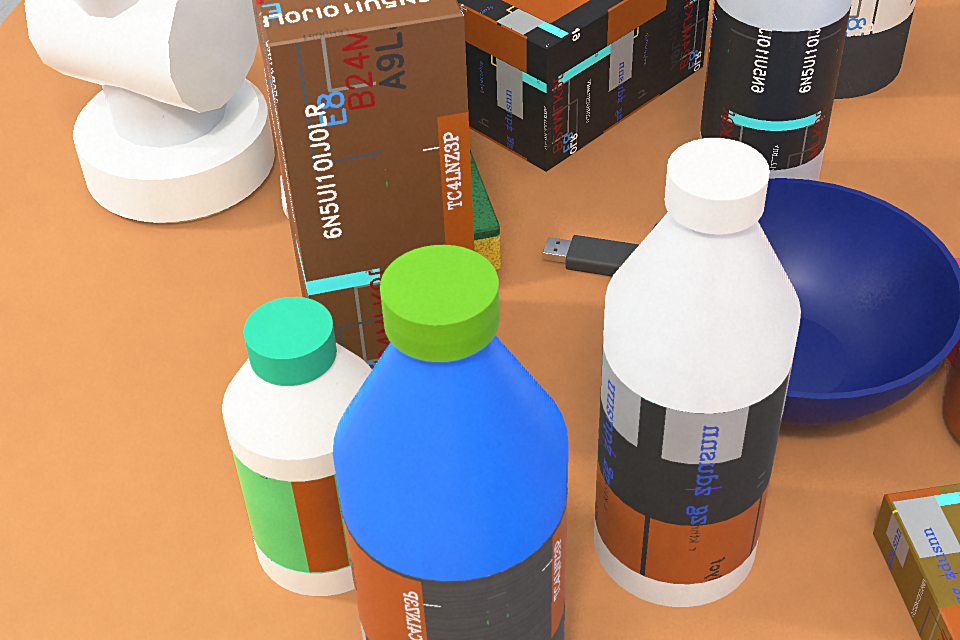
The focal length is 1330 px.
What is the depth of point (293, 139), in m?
0.461
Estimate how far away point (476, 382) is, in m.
0.345
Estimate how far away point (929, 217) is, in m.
0.658
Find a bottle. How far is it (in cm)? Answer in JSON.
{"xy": [293, 442], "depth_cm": 45.2}
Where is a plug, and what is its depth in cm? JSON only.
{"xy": [589, 254], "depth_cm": 63.3}
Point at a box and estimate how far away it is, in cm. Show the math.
Location: (367, 144)
Opposite edges: (283, 185), (470, 177)
Span in pixels = √((470 − 283)² + (185 − 177)²) = 187 px
Actual span ≈ 6.8 cm
Distance = focal length × actual span ÷ span in pixels = 1330 × 6.8 ÷ 187 = 48.4 cm
